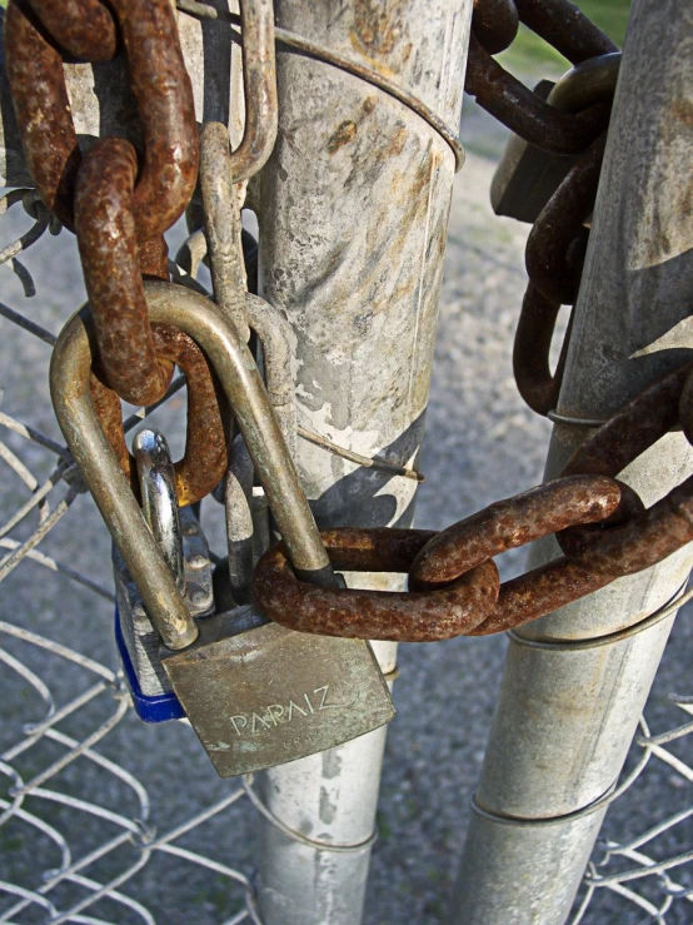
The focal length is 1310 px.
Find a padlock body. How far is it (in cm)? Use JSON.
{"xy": [274, 690], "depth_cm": 29.4}
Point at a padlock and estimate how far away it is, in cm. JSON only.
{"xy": [230, 650], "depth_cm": 28.7}
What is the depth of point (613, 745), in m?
0.338
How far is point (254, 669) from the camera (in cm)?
29.0
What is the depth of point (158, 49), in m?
0.228
